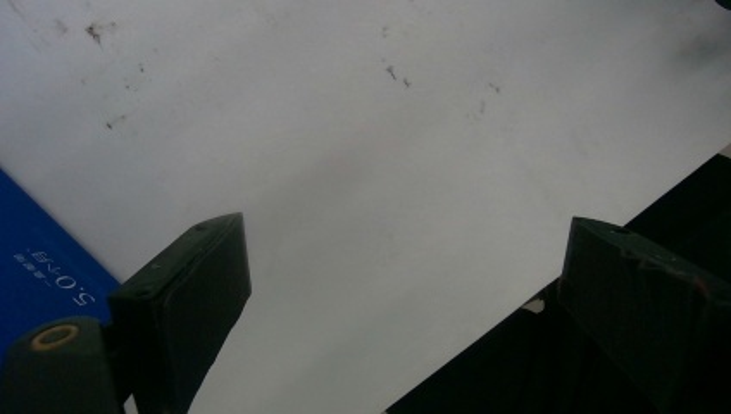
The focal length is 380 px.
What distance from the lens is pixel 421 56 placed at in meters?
0.20

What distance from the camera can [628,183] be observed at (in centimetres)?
23.5

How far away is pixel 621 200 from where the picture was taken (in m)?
0.24

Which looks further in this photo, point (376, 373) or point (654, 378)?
point (376, 373)

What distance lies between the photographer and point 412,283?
0.22 metres

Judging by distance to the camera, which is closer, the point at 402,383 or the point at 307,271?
the point at 307,271

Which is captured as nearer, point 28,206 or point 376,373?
point 28,206

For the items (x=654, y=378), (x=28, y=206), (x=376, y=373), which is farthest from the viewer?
(x=376, y=373)

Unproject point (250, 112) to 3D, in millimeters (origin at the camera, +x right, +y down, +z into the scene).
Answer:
(-59, -49, 192)

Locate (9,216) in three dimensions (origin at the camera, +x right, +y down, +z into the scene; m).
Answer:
(-0.156, 0.004, 0.162)

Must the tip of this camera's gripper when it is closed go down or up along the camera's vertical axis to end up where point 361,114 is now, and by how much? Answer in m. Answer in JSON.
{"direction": "up", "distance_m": 0.057}

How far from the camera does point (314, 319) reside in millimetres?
216

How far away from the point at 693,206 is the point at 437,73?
0.29m

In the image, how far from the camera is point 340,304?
0.22 meters

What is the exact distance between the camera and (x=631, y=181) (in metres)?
0.23

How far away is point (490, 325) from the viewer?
23.5cm

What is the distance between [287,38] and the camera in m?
0.19

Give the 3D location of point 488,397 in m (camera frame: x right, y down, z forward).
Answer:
(0.114, 0.176, 0.344)

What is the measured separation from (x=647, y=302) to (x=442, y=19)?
0.18m

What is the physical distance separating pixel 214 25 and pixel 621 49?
22.9 centimetres

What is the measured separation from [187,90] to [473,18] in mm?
155

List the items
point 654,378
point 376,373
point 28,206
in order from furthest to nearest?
point 376,373, point 28,206, point 654,378

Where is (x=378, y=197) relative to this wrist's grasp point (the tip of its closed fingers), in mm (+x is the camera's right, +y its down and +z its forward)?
(-3, -13, 97)

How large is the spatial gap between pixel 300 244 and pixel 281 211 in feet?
0.07

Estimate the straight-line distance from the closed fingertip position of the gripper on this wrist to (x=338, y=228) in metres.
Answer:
0.10

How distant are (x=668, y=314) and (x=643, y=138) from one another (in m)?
0.22

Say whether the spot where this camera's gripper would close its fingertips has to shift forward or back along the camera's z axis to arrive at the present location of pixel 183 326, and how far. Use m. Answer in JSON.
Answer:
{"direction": "back", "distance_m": 0.047}
